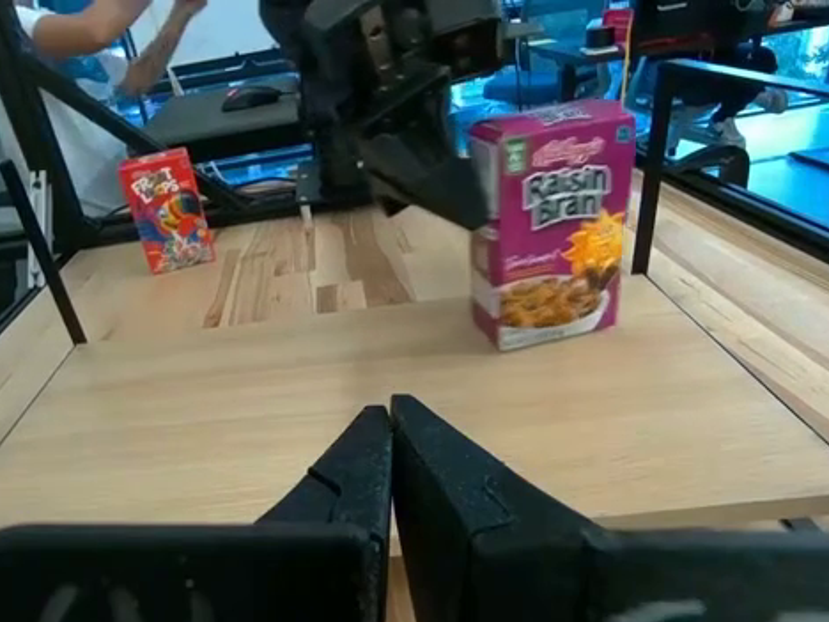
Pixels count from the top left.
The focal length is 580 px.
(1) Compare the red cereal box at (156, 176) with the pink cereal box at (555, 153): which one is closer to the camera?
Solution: The pink cereal box
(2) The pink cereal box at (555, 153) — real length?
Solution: Approx. 12.7 cm
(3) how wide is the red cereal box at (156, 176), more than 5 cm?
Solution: Yes
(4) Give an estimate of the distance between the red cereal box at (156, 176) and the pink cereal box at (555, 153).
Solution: Approx. 43.7 cm
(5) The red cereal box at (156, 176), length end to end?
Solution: Approx. 12.2 cm
